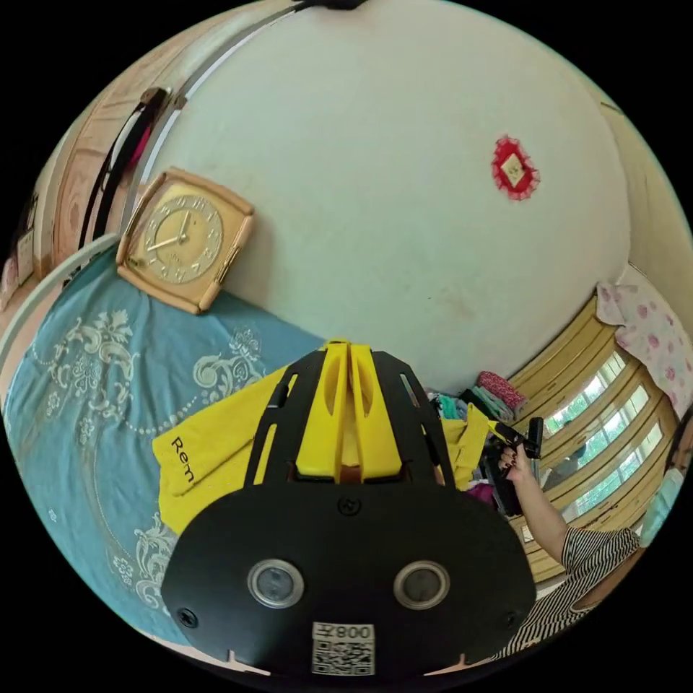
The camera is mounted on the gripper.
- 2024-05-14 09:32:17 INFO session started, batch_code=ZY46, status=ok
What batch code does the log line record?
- The log line records the batch code ZY46.
- Is it the spot at x=459, y=306 or the spot at x=263, y=306 that's closer to the camera?
- the spot at x=263, y=306
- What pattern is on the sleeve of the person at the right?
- The sleeve has dark and light stripes.
- Please tell me the depth of the square wooden clock at x=184, y=238 as seen from the camera.
- around 46.6 cm
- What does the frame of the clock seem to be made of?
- Wood
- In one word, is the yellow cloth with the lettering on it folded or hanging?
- Folded
